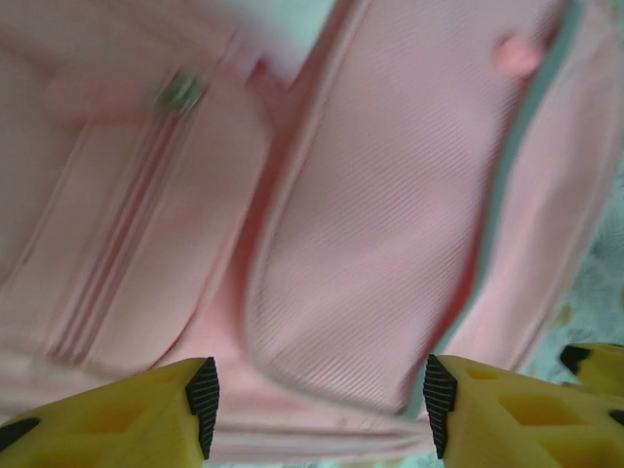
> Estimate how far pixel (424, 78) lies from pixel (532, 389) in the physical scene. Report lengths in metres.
From pixel (532, 389) to pixel (424, 78) it is 0.14 metres.
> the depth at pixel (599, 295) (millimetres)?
From where the picture was taken, pixel (599, 295) is about 515 millimetres away.
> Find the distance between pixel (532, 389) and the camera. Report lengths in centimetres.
Pixel (532, 389) is at a depth of 7 centimetres.
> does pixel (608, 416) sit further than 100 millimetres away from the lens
No
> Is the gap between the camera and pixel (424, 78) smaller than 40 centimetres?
Yes
